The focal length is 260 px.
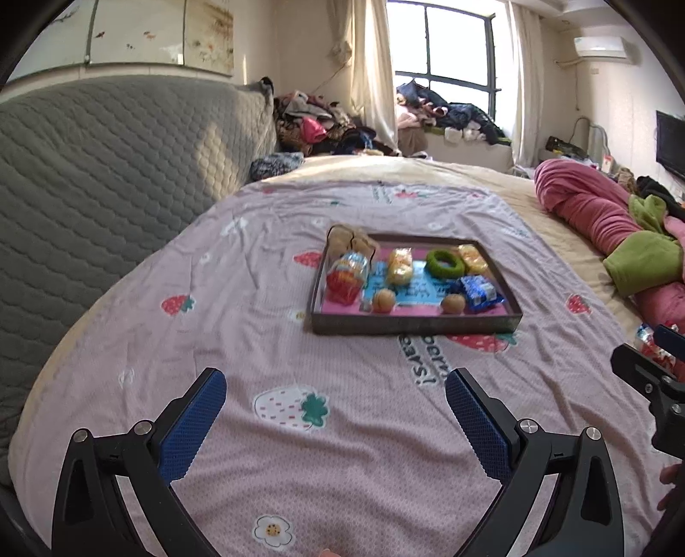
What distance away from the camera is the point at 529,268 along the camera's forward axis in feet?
1.451

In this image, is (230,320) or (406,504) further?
(230,320)

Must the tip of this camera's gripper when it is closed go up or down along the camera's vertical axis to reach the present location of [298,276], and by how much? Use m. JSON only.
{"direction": "up", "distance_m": 0.065}

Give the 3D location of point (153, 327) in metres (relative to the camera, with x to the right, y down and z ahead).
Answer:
(-0.284, 0.052, 0.334)

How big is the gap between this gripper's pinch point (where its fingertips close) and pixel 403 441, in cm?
14.5

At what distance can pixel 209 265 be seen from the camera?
0.477 meters

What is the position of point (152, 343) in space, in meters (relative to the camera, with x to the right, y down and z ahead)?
(-0.269, 0.072, 0.309)

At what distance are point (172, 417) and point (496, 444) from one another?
0.107 m

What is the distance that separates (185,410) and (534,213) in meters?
1.075

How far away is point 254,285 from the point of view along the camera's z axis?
1.398 feet

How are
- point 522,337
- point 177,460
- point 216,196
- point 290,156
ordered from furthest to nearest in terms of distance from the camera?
1. point 290,156
2. point 216,196
3. point 522,337
4. point 177,460

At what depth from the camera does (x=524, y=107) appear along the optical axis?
5.647 ft

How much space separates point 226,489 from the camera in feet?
0.556

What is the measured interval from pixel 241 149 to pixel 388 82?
1839 millimetres

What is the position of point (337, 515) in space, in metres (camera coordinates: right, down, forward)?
(-0.001, 0.177, 0.156)

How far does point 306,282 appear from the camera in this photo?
0.435 m

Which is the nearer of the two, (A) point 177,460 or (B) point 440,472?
(A) point 177,460

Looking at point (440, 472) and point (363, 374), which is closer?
point (440, 472)

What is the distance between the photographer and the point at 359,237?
1.479ft

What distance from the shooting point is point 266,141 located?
4.422 feet

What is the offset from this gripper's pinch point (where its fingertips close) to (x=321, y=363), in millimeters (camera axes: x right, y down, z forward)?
(-20, 47, 171)

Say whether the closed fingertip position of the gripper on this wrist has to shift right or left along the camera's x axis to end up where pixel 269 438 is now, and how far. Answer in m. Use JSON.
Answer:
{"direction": "left", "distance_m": 0.065}

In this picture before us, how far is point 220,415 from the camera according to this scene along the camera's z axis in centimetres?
23.4

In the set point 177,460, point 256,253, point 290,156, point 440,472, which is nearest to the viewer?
point 177,460

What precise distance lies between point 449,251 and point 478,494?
0.425 m

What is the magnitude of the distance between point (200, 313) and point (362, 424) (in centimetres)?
28.5

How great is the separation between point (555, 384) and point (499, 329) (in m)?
0.117
